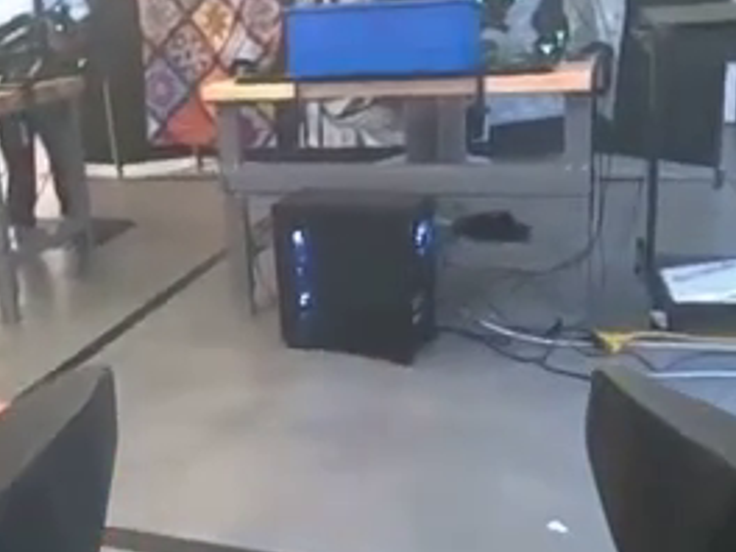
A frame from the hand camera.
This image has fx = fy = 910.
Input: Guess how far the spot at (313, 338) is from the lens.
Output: 2.930 metres
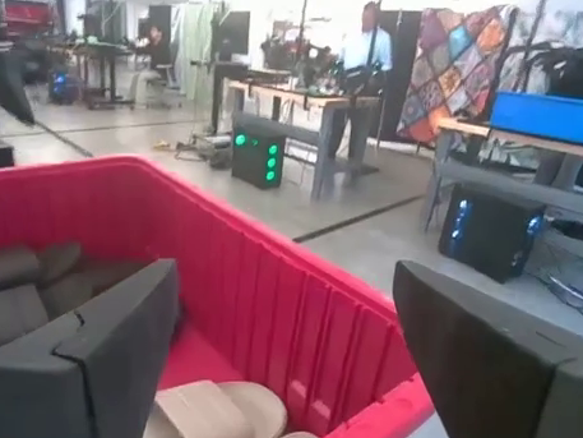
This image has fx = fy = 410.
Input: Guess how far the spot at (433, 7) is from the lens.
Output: 5.072 metres
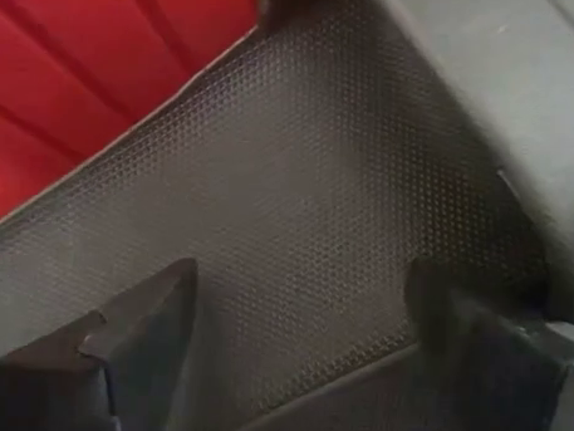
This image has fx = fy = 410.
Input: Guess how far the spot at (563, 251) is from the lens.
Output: 0.080 metres
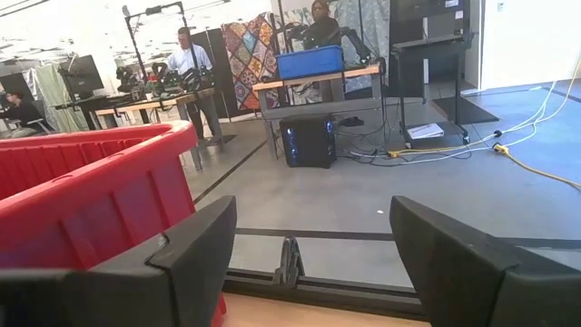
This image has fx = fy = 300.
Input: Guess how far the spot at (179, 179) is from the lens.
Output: 0.233 metres
